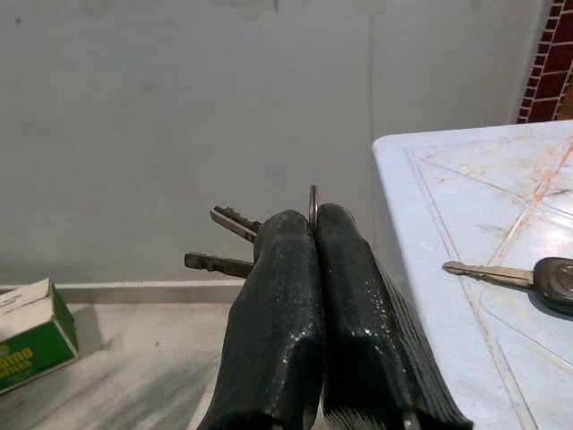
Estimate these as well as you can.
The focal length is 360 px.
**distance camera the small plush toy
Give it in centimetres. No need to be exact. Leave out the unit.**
Not in view

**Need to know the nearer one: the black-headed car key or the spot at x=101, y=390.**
black-headed car key

